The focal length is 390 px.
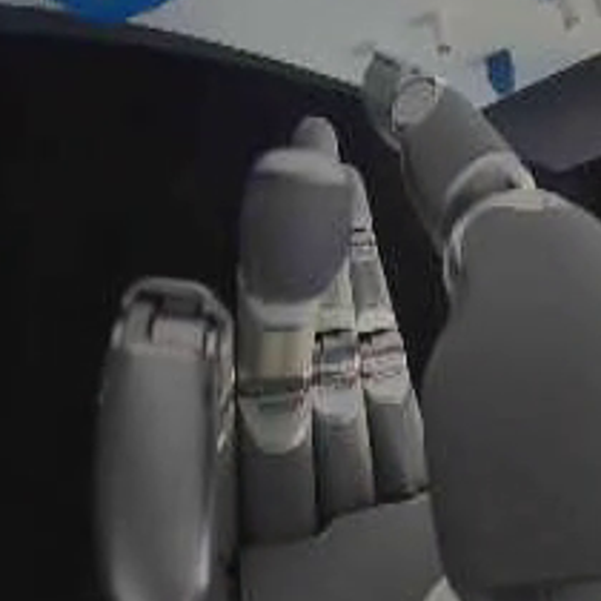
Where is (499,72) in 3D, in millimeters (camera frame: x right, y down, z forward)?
(126, -125, 214)

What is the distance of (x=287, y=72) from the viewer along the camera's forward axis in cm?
22.4

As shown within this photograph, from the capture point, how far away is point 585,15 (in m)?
0.166

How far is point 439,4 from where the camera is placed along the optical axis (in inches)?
6.74

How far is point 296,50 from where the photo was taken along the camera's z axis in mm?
204

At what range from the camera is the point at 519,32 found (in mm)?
193

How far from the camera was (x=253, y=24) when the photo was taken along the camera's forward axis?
0.178 metres

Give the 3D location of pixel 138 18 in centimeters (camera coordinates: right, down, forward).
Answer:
(-8.2, -9.9, 16.0)

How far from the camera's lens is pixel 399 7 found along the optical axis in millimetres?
173

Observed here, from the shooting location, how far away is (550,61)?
224 millimetres

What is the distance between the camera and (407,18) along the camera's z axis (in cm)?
18.3
